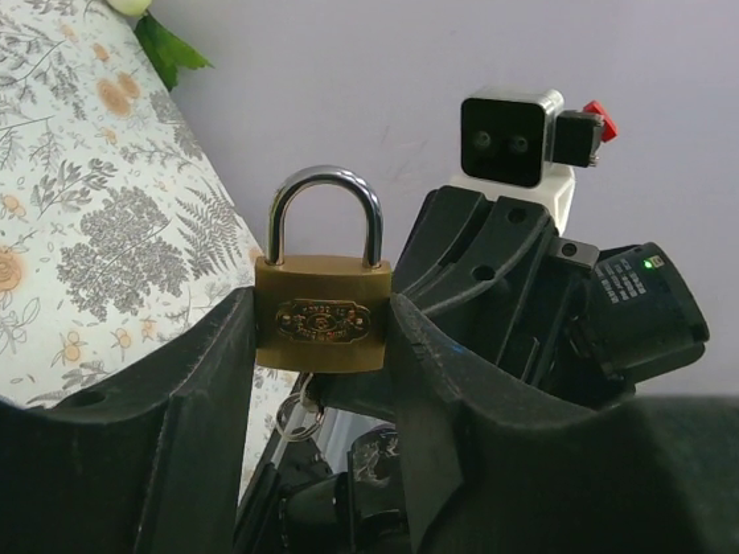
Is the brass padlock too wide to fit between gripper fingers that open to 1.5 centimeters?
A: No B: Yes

B

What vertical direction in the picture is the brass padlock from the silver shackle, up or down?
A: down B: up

A

